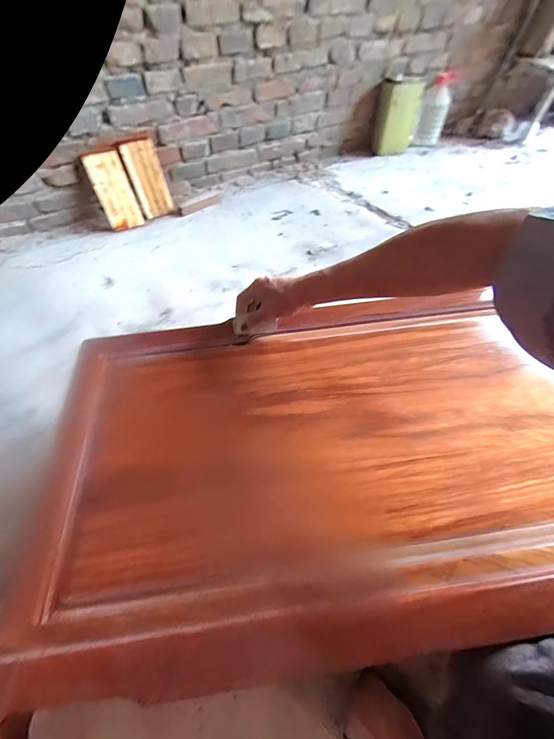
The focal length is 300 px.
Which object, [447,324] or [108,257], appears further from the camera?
[108,257]

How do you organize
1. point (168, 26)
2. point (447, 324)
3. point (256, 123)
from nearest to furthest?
point (447, 324) < point (168, 26) < point (256, 123)

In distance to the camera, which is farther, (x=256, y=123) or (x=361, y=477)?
(x=256, y=123)

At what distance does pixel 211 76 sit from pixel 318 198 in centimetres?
65.9

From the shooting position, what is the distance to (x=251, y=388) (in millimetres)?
463

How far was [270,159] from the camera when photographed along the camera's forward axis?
1.55 m

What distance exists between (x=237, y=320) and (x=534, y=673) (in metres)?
0.52

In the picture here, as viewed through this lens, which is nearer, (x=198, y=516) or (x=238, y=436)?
(x=198, y=516)

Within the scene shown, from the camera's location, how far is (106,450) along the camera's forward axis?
1.319ft

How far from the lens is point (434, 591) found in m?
0.31

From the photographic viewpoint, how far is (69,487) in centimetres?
37.8

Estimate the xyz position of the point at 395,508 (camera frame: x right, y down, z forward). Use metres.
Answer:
(0.146, 0.171, 0.366)

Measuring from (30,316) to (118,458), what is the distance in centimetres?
80.3

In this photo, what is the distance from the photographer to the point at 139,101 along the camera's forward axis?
3.836 ft

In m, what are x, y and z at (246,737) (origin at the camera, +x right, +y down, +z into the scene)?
(-0.044, 0.534, 0.431)

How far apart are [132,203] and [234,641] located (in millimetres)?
1473

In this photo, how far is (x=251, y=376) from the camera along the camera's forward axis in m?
0.48

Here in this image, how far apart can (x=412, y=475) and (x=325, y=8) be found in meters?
2.11

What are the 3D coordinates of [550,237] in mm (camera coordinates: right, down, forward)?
(216, -104, 235)

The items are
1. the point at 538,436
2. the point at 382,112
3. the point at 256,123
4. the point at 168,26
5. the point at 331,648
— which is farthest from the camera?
the point at 382,112

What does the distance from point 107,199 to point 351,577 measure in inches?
58.83

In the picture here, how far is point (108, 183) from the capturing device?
1197 millimetres

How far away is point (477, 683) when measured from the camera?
0.27 metres
